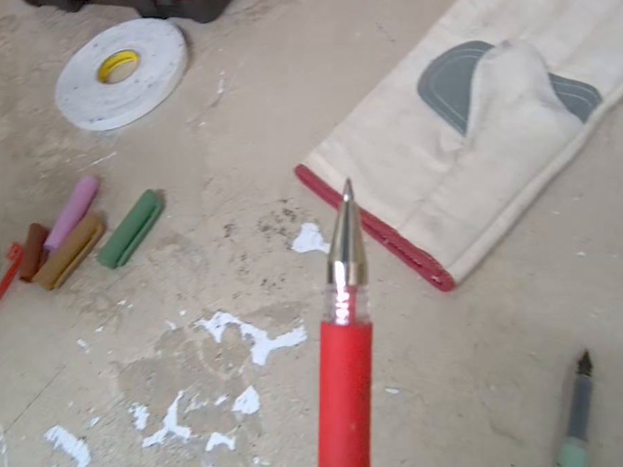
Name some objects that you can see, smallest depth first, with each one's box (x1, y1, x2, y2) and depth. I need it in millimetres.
brown pen cap: [33, 212, 106, 290], 316 mm
brown pen cap: [18, 223, 50, 283], 318 mm
purple marker: [43, 176, 100, 253], 337 mm
white tape roll: [55, 18, 187, 131], 387 mm

